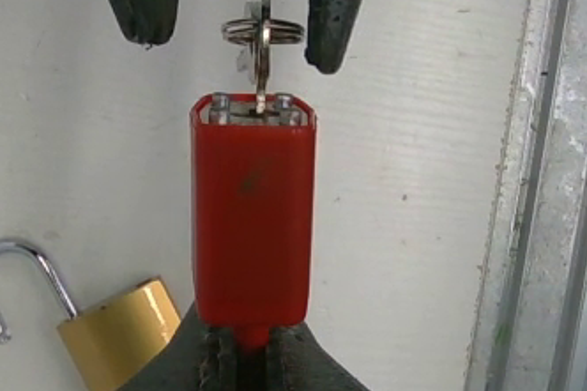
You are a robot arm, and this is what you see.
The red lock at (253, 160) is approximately 1.7 centimetres in width.
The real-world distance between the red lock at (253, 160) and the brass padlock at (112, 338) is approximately 20.5 centimetres.
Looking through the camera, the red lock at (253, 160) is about 9.6 centimetres away.
